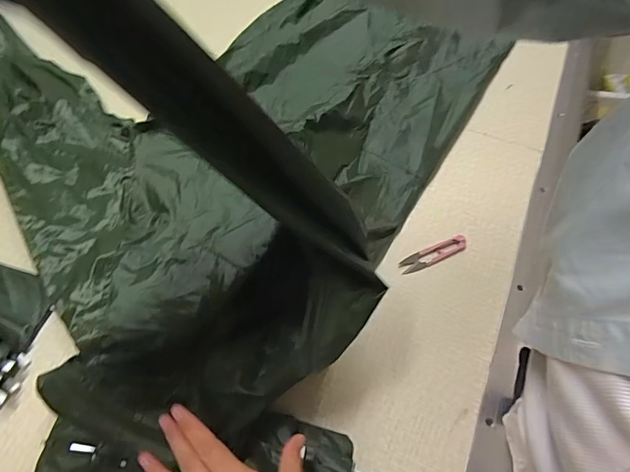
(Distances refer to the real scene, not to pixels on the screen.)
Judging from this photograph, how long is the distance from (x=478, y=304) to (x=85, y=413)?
48.1 cm

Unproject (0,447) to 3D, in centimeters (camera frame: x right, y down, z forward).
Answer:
(-35.7, 24.0, 41.9)

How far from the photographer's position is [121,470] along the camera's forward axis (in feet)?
1.306

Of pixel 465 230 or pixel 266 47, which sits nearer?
pixel 465 230

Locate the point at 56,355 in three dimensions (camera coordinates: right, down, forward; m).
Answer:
(-0.324, 0.151, 0.469)

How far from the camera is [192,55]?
238 mm

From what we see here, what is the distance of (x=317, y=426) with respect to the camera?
44.7cm

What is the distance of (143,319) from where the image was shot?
47.8 centimetres

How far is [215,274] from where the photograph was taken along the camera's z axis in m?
0.532

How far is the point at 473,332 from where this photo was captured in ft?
1.713

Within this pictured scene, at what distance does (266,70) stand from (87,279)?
50.9 cm

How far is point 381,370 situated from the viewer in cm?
48.5

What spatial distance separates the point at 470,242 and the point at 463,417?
23.8 cm

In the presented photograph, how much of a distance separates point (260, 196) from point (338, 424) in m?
0.303

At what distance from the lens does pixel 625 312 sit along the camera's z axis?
213mm

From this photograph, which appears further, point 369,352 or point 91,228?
point 91,228

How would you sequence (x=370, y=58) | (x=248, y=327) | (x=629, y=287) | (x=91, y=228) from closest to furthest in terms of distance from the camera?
(x=629, y=287) → (x=248, y=327) → (x=91, y=228) → (x=370, y=58)

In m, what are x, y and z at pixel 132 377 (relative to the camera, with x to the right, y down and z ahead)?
(-0.201, 0.155, 0.419)

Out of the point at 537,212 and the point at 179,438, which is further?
the point at 537,212

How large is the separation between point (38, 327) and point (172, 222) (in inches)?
8.70

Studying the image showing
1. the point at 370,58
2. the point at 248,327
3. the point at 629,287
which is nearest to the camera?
the point at 629,287

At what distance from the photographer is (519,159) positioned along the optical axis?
70.2 cm

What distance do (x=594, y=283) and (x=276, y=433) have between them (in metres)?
0.333
